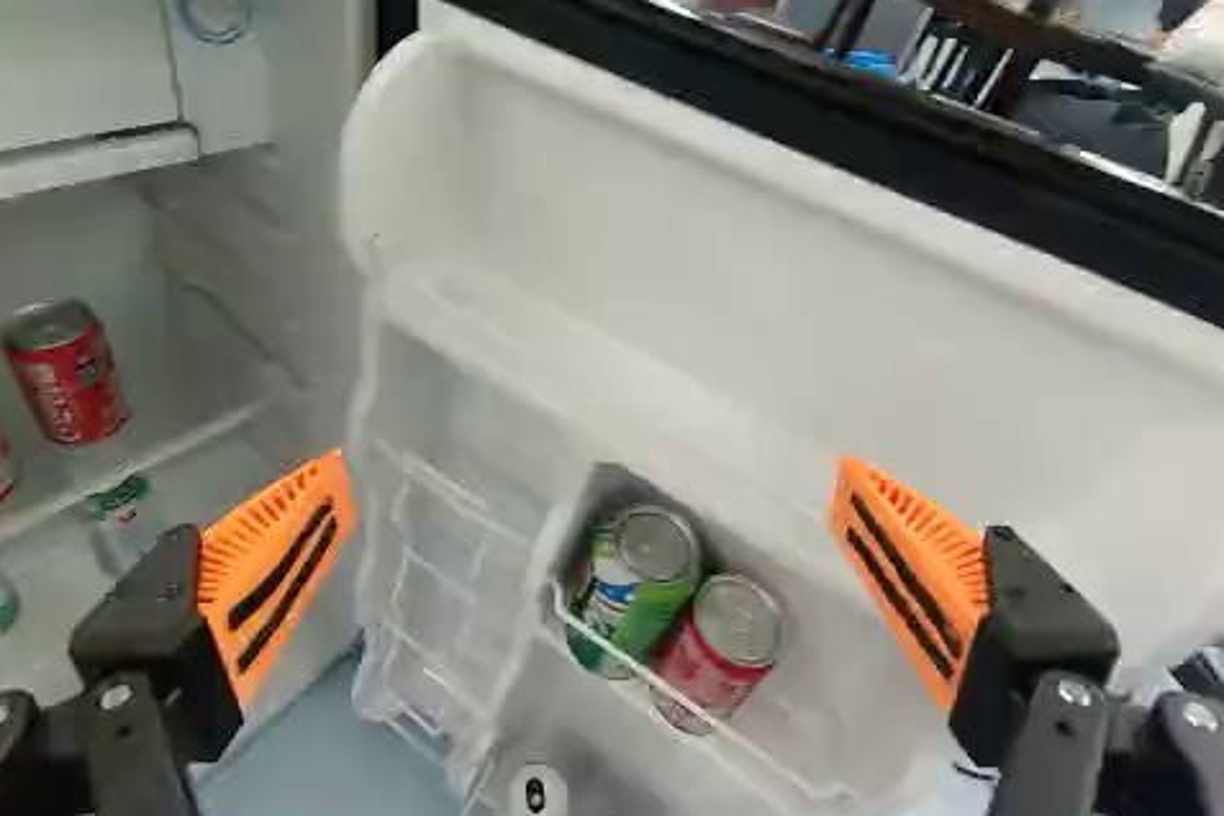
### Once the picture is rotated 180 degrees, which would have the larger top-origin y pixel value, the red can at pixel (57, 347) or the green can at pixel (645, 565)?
the red can

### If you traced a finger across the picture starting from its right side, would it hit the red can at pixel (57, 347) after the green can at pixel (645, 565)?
yes

